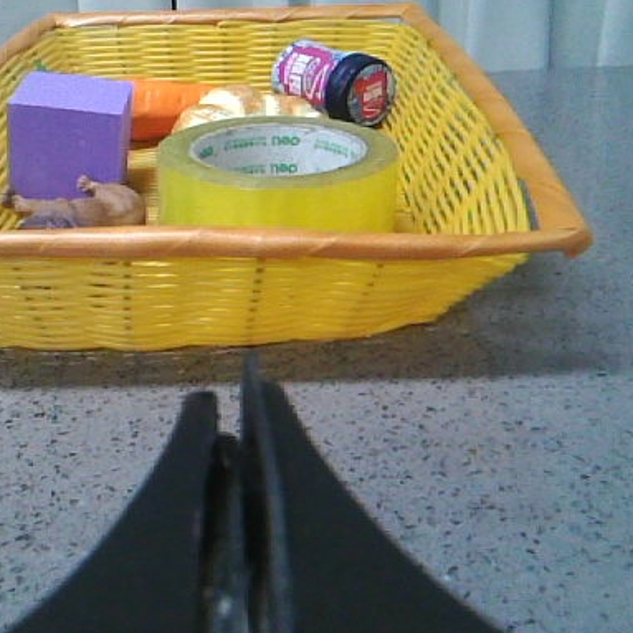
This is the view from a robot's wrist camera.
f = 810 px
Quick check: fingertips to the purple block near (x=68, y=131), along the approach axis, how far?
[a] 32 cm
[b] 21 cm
a
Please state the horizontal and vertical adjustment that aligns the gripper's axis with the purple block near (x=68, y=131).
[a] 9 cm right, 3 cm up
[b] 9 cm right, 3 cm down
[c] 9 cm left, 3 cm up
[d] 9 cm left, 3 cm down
d
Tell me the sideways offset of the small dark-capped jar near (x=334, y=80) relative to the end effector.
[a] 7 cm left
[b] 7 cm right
b
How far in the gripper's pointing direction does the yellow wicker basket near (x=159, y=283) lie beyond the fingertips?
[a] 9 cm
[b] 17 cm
b
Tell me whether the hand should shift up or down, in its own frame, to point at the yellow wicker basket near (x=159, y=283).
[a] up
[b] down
b
